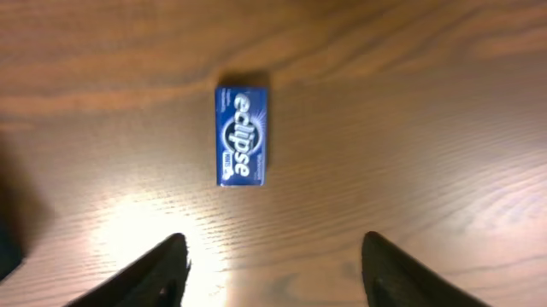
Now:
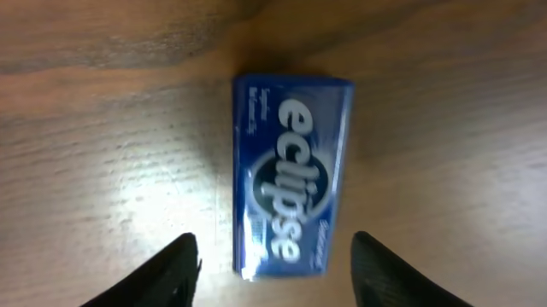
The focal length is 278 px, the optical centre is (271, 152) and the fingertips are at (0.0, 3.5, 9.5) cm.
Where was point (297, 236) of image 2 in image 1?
[246, 162]
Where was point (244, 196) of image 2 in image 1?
[220, 142]
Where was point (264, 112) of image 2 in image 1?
[228, 103]
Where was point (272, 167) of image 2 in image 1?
[232, 127]
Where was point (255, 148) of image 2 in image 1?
[225, 118]
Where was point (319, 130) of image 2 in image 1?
[252, 109]
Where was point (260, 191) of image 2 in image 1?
[228, 139]
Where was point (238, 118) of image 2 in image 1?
[217, 106]
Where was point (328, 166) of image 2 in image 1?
[258, 126]
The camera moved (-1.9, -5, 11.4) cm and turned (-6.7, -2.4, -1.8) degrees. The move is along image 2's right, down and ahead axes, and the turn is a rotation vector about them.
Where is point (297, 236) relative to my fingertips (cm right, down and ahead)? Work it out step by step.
Match in image 1: (246, 162)
Lens distortion: small
Corrected for the turn = (246, 162) rotated by (6.7, 2.4, 1.8) degrees = (258, 129)
Disparity in y = 129 - 236 = -107 px
Pixels from centre = 129 - 152 = -23 px
Depth = (focal length * move down - pixels from centre * move ahead) / disparity = (278 * (-5) - (-23) * 11.4) / (-107) = (-1390 - (-262.2)) / (-107) = -1127.8 / (-107) = 10.5 cm
Right of the camera = (x - centre x) * depth / focal length = (297 - 271) * 10.5 / 278 = 1.0 cm
Down from the camera = (y - centre y) * depth / focal length = (236 - 152) * 10.5 / 278 = 3.2 cm
From the fingertips = (right, down, depth) - fingertips = (1.0, 3.2, 10.5) - (0.0, 3.5, 9.5) = (1.0, -0.3, 1.0) cm
Between the fingers? maybe
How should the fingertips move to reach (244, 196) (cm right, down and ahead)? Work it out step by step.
Match in image 1: (220, 142)
Lens distortion: small
Corrected for the turn = (220, 142) rotated by (6.7, 2.4, 1.8) degrees = (232, 108)
Disparity in y = 108 - 196 = -88 px
Pixels from centre = 108 - 152 = -44 px
Depth = (focal length * move down - pixels from centre * move ahead) / disparity = (278 * (-5) - (-44) * 11.4) / (-88) = (-1390 - (-501.6)) / (-88) = -888.4 / (-88) = 10.1 cm
Right of the camera = (x - centre x) * depth / focal length = (244 - 271) * 10.1 / 278 = -1.0 cm
Down from the camera = (y - centre y) * depth / focal length = (196 - 152) * 10.1 / 278 = 1.6 cm
From the fingertips = (right, down, depth) - fingertips = (-1.0, 1.6, 10.1) - (0.0, 3.5, 9.5) = (-1.0, -1.9, 0.6) cm
Between the fingers? maybe
